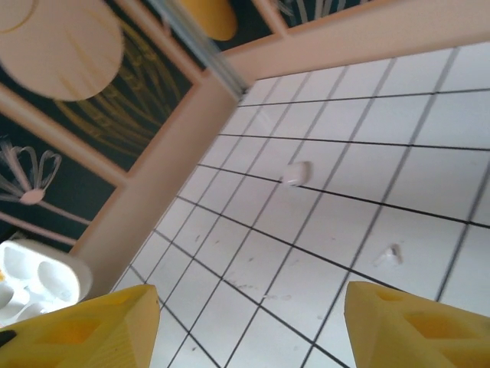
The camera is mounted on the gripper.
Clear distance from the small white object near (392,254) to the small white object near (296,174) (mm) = 186 mm
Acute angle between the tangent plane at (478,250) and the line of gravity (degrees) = 90 degrees
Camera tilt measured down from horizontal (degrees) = 36 degrees
